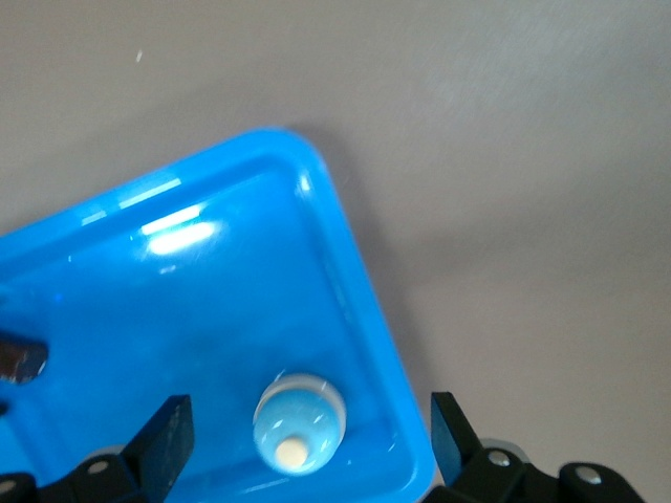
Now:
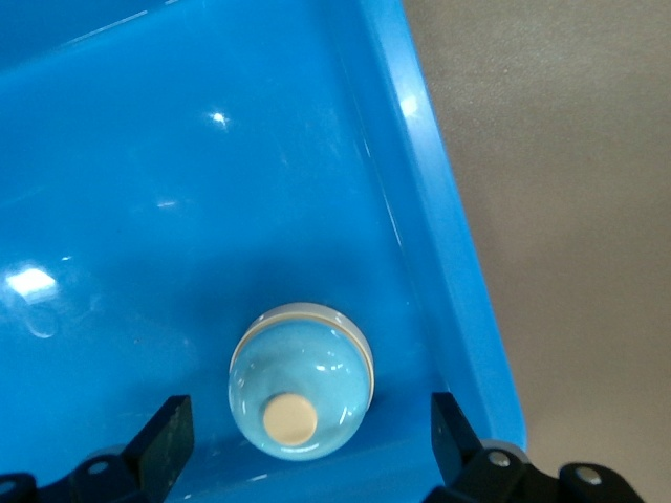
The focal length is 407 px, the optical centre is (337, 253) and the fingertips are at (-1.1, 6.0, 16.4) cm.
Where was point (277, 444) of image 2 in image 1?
[284, 467]
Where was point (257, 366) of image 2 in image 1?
[273, 418]
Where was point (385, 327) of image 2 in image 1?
[351, 387]
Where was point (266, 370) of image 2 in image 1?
[279, 421]
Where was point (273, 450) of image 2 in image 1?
[281, 470]
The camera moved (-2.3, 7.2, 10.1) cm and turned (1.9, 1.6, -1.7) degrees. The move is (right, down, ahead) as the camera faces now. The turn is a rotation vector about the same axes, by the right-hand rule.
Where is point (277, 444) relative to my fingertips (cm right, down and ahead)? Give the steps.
Match in image 1: (284, 467)
Lens distortion: small
Without the rotation = (284, 467) rotated by (-1.9, -1.6, 1.7) degrees = (265, 484)
Parallax in y = 484 - 444 = 40 px
Pixels from centre = 484 - 253 = 231 px
Depth = (focal length · move down - pixels from centre · move ahead) / parallax = (407 · 7.2 - 231 · 10.1) / 40 = (2930.4 - 2333.1) / 40 = 597.3 / 40 = 14.9 cm
Right of the camera = (x - centre x) · depth / focal length = (277 - 337) · 14.9 / 407 = -2.2 cm
Down from the camera = (y - centre y) · depth / focal length = (444 - 253) · 14.9 / 407 = 7.0 cm
From the fingertips = (right, down, depth) - fingertips = (-2.2, 7.0, 14.9) - (-1.1, 6.0, 16.4) = (-1.1, 1.0, -1.5) cm
Would closing now pinch that exact spot? yes
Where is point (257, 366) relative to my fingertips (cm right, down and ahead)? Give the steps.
Match in image 1: (273, 418)
Lens distortion: small
Without the rotation = (273, 418) rotated by (-1.9, -1.6, 1.7) degrees = (255, 433)
Parallax in y = 433 - 366 = 67 px
Pixels from centre = 433 - 253 = 180 px
Depth = (focal length · move down - pixels from centre · move ahead) / parallax = (407 · 7.2 - 180 · 10.1) / 67 = (2930.4 - 1818) / 67 = 1112.4 / 67 = 16.6 cm
Right of the camera = (x - centre x) · depth / focal length = (257 - 337) · 16.6 / 407 = -3.3 cm
Down from the camera = (y - centre y) · depth / focal length = (366 - 253) · 16.6 / 407 = 4.6 cm
From the fingertips = (right, down, depth) - fingertips = (-3.3, 4.6, 16.6) - (-1.1, 6.0, 16.4) = (-2.2, -1.4, 0.2) cm
Would closing now pinch that exact spot? maybe
